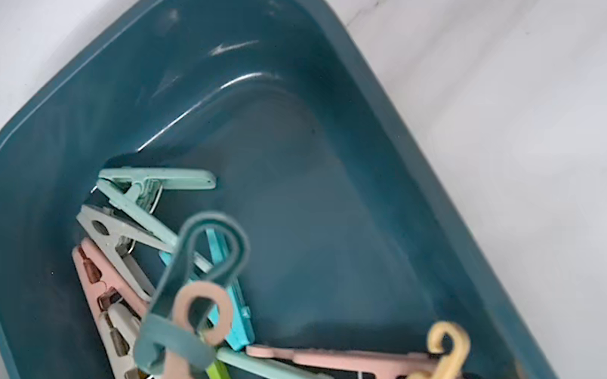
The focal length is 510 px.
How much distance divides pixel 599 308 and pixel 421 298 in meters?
0.054

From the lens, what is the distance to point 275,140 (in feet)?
0.735

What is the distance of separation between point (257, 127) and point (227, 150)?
1.6cm

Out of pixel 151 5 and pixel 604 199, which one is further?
pixel 604 199

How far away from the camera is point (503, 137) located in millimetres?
216

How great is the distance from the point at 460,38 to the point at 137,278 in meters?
0.156

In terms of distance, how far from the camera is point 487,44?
0.222 metres

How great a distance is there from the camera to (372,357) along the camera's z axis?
0.203 meters

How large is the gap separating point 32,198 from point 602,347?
8.72 inches

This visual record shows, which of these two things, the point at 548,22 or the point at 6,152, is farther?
the point at 548,22

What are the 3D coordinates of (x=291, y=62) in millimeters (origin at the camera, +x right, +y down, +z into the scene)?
(-8, -45, 215)

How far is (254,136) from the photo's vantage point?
22.6 cm

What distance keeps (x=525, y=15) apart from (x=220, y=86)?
11.0 centimetres

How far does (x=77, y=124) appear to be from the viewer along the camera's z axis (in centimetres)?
19.9

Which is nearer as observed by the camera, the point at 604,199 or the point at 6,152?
the point at 6,152

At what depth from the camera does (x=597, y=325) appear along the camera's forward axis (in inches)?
8.04

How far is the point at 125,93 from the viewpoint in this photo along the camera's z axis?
0.201 m

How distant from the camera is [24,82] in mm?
259

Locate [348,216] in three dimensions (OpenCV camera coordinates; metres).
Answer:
(0.015, 0.011, 0.216)

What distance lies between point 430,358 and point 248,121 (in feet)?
0.370

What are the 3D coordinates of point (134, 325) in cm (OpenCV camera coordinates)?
(-7.4, 5.5, 21.1)
